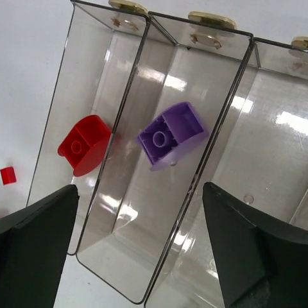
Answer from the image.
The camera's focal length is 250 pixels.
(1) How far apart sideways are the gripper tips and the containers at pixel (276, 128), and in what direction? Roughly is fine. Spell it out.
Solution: right four inches
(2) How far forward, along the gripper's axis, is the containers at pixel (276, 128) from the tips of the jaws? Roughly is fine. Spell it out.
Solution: three inches
